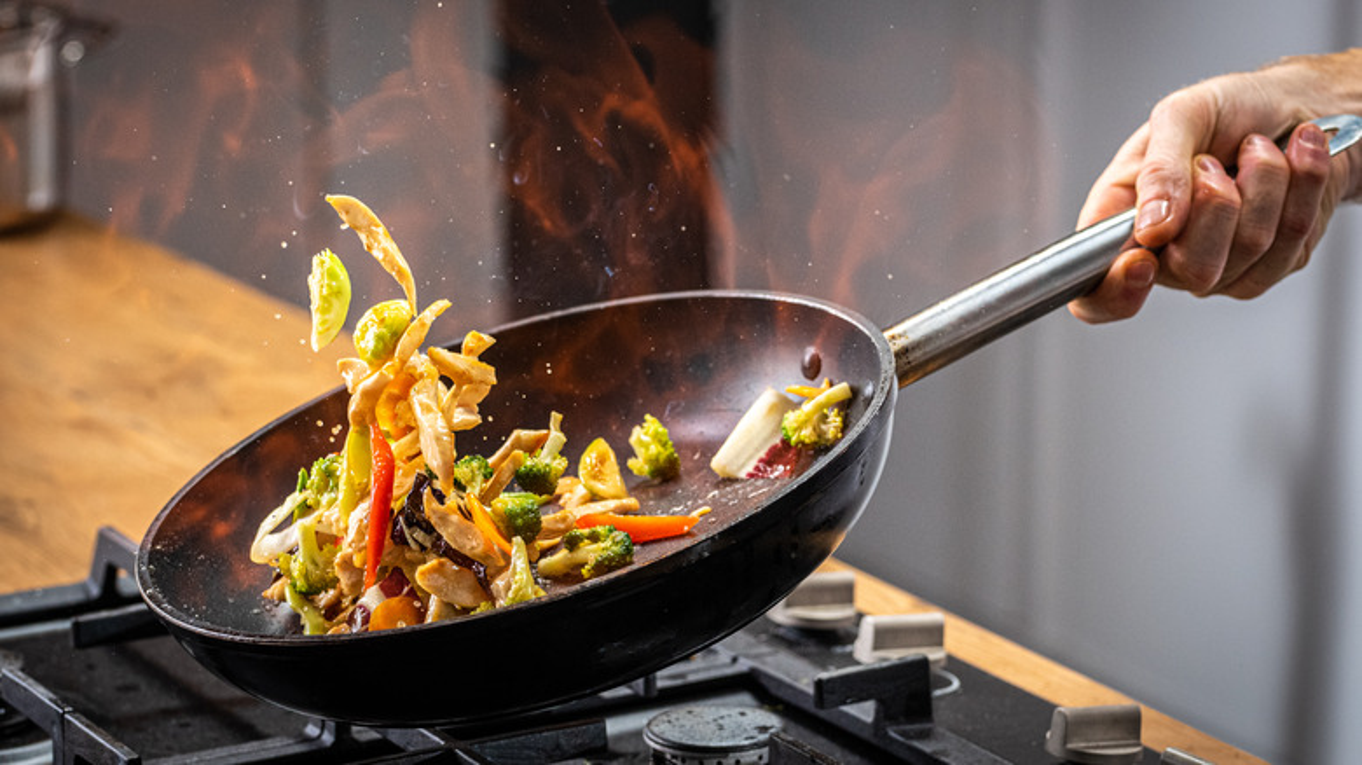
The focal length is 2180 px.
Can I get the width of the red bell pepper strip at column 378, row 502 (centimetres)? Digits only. 0.8
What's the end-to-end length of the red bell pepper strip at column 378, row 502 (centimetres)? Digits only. 5.9
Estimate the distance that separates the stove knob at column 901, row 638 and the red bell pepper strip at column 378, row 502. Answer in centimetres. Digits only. 26.5
